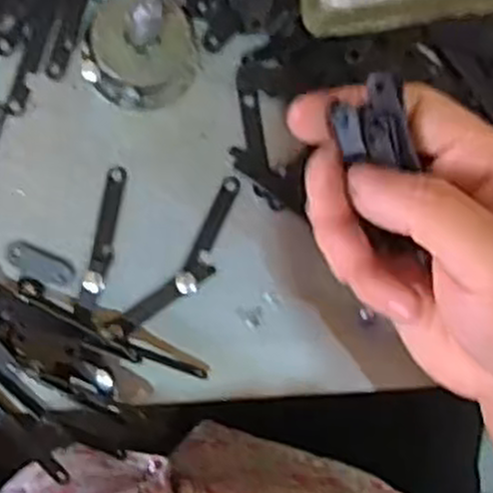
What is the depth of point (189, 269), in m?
0.34
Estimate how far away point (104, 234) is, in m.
0.34
